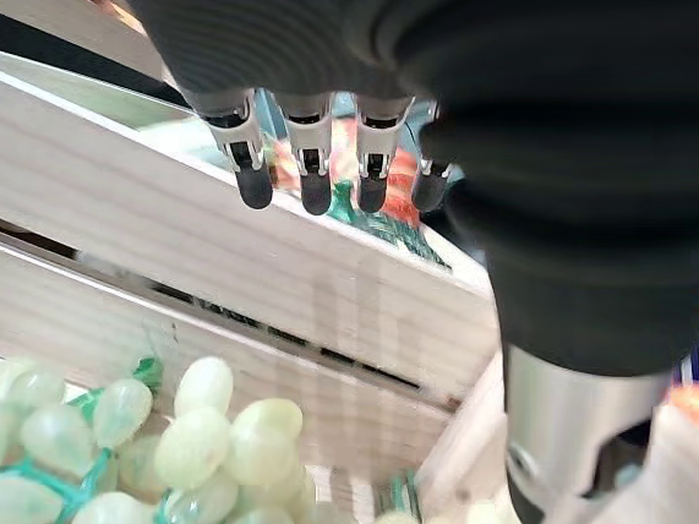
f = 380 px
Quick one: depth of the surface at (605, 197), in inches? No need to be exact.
2 in

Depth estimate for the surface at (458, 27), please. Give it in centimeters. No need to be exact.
5 cm

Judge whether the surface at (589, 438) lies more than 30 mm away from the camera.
yes

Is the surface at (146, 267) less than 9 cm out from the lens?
no

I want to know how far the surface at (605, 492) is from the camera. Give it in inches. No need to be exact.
3 in

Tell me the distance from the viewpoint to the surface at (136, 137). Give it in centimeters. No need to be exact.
19 cm

